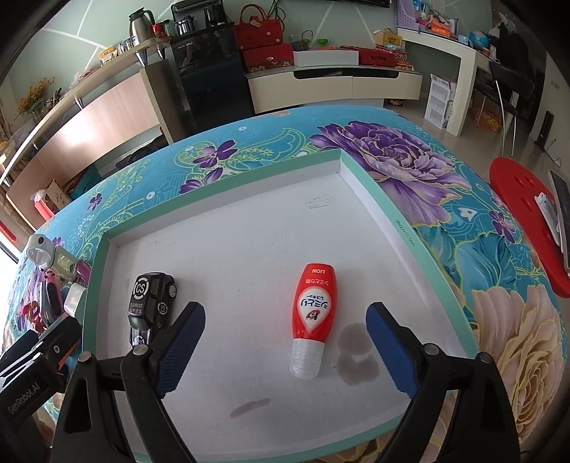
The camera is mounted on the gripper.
> I want to know how far the surface at column 420, row 91 is from the camera.
124.2 centimetres.
> how far away is the surface at column 410, row 315 from the camera in this shot
13.6 centimetres.
> I want to know how far the surface at column 353, row 283 is from the camera.
15.8 centimetres.
> Compare the depth of the surface at column 198, row 415 and the surface at column 205, row 216; which is closer to the camera?
The surface at column 198, row 415.
> Determine the distance from the surface at column 205, row 216 to the surface at column 420, row 91.
206.1 centimetres.
